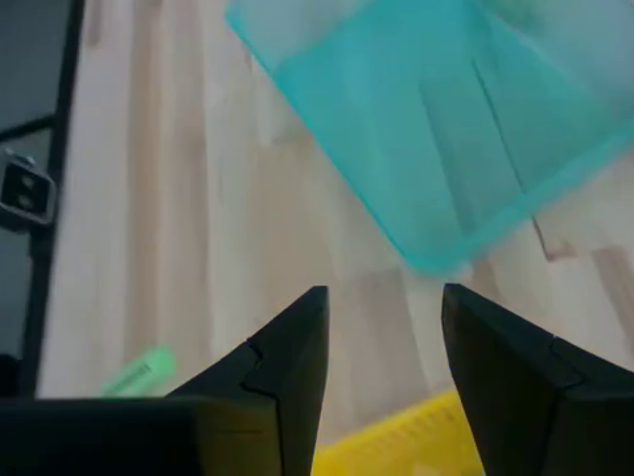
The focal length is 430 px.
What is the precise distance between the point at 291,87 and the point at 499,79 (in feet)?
0.54

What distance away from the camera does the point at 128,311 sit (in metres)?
0.33

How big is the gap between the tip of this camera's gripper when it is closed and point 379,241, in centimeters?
18.0

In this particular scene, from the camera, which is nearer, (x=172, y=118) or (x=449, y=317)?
(x=449, y=317)

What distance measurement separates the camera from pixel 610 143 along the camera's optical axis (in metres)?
0.26

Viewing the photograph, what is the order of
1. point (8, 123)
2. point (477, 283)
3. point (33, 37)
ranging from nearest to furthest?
point (477, 283), point (8, 123), point (33, 37)

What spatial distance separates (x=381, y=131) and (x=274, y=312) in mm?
152

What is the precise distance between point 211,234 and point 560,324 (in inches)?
9.54

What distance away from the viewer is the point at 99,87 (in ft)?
1.42

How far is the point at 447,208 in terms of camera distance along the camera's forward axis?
0.28 metres

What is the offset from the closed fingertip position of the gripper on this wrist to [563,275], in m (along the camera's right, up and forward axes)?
(0.126, -0.004, 0.134)

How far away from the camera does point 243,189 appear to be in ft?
1.10

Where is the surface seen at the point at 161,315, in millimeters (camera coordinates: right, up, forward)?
(-110, -55, 317)

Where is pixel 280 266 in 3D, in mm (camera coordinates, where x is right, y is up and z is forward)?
(-24, -20, 302)

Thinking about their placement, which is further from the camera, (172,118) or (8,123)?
(8,123)

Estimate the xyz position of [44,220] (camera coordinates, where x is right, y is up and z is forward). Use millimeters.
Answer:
(-220, 15, 366)

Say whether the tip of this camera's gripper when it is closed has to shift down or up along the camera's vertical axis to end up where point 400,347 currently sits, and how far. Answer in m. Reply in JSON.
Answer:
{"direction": "down", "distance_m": 0.048}

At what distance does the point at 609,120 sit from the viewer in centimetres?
26.6

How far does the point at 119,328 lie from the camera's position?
1.063 ft

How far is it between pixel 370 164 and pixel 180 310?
6.72 inches

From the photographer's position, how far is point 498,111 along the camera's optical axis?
0.29 m

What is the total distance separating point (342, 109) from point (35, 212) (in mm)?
259

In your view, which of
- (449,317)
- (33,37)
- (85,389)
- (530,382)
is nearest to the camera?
(530,382)

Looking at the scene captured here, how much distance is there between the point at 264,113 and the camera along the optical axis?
358mm

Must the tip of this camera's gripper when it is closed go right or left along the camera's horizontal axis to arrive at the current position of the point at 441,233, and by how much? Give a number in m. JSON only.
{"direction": "right", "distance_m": 0.062}

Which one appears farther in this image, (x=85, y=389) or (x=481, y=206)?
(x=85, y=389)

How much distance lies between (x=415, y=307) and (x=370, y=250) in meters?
0.05
